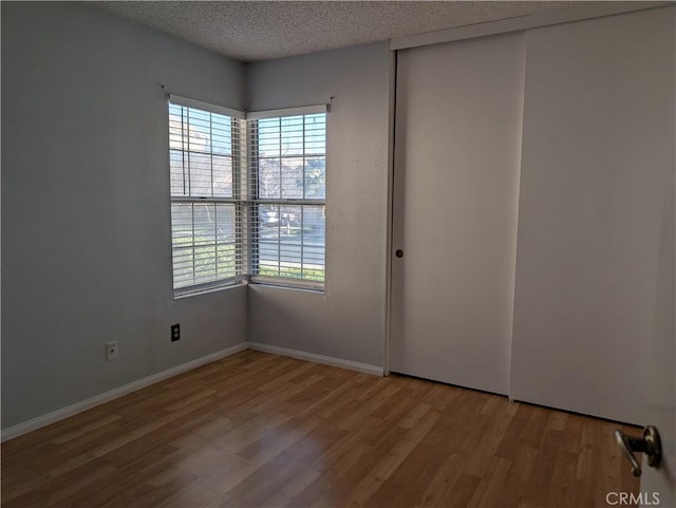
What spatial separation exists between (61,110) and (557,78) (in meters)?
2.96

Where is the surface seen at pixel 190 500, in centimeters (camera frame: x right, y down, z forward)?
(-65, 109, 215)

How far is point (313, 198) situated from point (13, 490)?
267cm

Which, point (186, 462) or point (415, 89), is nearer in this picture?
point (186, 462)

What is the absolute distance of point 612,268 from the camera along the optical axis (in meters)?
2.90

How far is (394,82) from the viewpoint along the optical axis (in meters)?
3.55

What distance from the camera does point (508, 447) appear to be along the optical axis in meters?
2.64

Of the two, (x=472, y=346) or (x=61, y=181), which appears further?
(x=472, y=346)

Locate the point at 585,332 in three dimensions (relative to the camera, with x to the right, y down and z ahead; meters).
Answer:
(1.53, 0.48, 3.00)

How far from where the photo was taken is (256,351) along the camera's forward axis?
431 centimetres

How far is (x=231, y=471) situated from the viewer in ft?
7.81

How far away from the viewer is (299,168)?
4.02 m

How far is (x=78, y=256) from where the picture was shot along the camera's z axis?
9.70 ft

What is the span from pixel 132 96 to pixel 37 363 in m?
1.77

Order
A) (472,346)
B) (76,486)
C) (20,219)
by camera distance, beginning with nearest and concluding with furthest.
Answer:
1. (76,486)
2. (20,219)
3. (472,346)

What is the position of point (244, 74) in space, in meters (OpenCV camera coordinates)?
(-0.80, -1.55, 4.17)

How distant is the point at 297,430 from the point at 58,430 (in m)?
1.37

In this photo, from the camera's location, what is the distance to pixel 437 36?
3.30m

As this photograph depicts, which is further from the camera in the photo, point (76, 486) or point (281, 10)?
point (281, 10)

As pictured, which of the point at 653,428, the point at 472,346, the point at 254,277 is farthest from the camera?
the point at 254,277

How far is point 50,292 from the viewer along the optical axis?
2.82m

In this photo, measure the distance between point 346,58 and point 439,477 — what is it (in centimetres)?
293

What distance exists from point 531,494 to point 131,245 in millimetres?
2770
